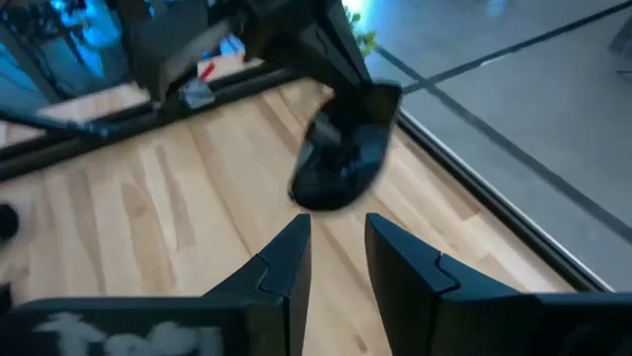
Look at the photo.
gap between jaw tips and the held plate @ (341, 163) in mm? Roughly is fine. Return JSON. -> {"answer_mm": 116}
